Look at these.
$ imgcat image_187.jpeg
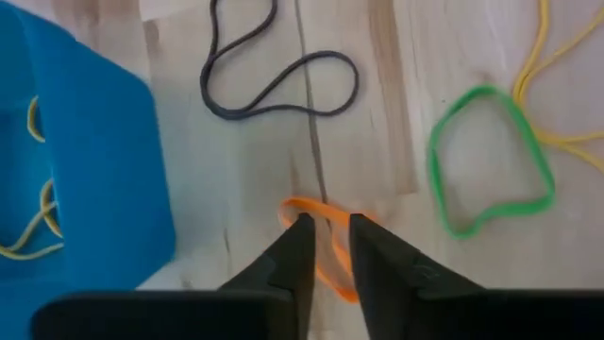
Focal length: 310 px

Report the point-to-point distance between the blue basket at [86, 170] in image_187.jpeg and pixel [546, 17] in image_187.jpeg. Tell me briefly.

Best guess: 19.7 centimetres.

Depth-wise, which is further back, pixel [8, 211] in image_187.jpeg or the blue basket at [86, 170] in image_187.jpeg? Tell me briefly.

Farther: pixel [8, 211] in image_187.jpeg

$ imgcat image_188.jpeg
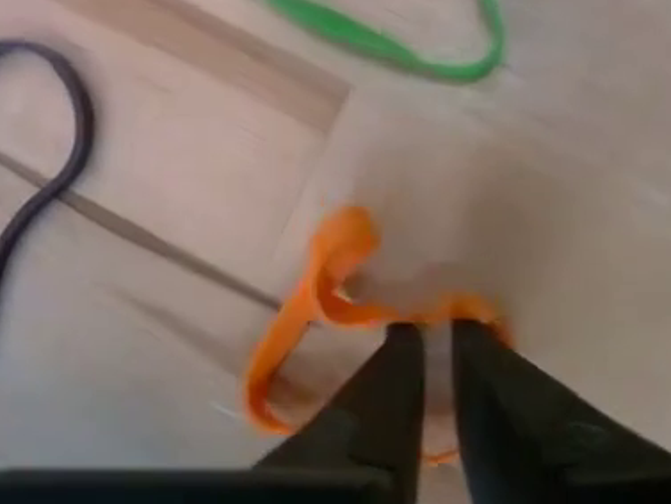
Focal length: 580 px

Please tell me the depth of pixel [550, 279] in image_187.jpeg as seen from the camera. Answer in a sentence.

Its depth is about 13.2 centimetres.

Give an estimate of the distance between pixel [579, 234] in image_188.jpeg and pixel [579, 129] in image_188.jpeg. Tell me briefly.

Best guess: 1.9 centimetres.

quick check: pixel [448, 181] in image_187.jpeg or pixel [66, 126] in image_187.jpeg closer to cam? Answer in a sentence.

Pixel [66, 126] in image_187.jpeg is nearer the lens.

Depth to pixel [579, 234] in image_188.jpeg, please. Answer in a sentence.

That's 10.0 centimetres.

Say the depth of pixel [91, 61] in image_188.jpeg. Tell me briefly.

11.6 centimetres or so.

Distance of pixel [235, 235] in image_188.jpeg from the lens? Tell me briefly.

Maybe 11.4 centimetres.

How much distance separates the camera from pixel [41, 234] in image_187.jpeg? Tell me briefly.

18.4 centimetres from the camera.

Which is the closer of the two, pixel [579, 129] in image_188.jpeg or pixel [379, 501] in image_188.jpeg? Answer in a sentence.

It looks like pixel [379, 501] in image_188.jpeg is nearer.

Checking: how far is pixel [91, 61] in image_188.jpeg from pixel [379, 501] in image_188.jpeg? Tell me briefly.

Estimated: 10.8 centimetres.

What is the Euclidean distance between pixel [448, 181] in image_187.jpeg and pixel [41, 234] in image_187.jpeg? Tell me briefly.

Just about 23.3 centimetres.

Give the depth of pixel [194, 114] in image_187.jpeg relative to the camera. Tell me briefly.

16.3 centimetres.

